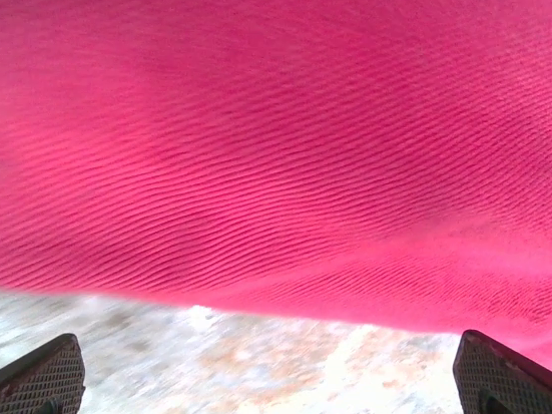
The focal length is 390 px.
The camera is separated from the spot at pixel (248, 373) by 14 cm.
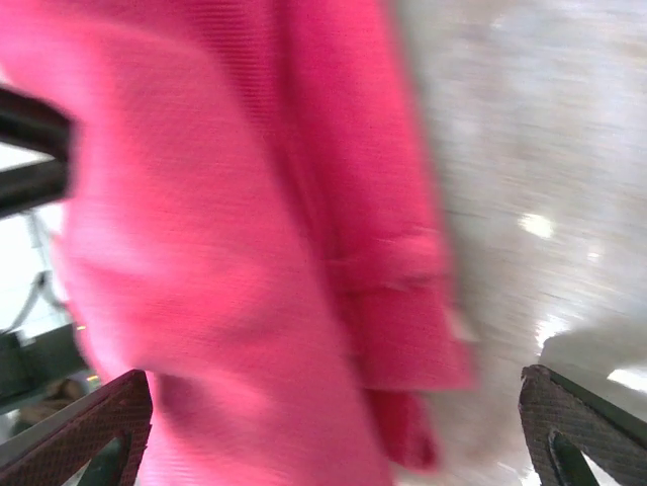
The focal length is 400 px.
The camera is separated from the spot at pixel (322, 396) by 10 cm.
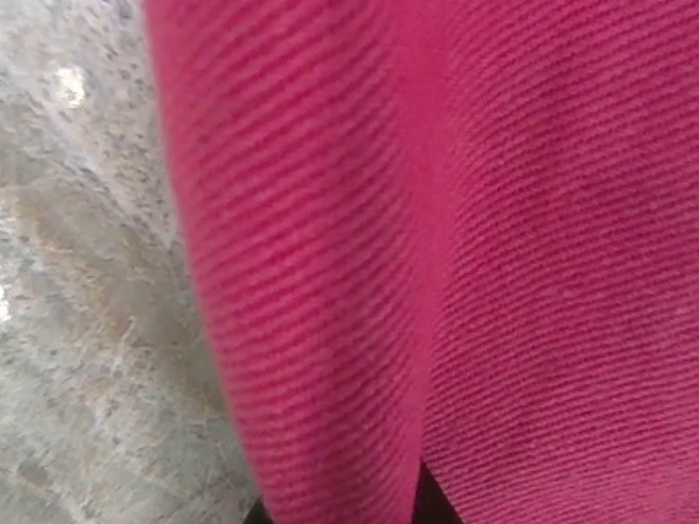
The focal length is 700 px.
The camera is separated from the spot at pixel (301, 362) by 7 cm.
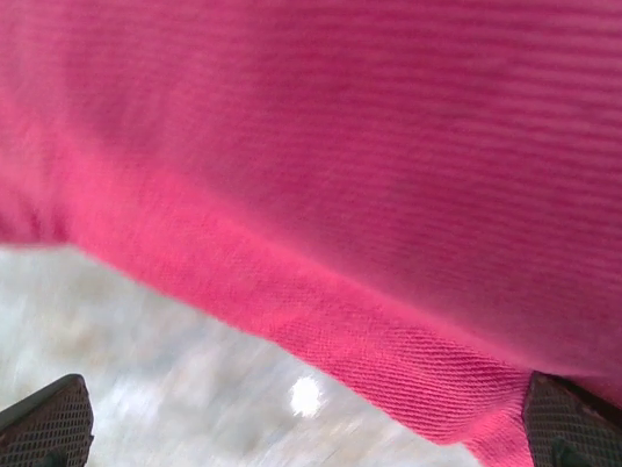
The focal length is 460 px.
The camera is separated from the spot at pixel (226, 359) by 11 cm.
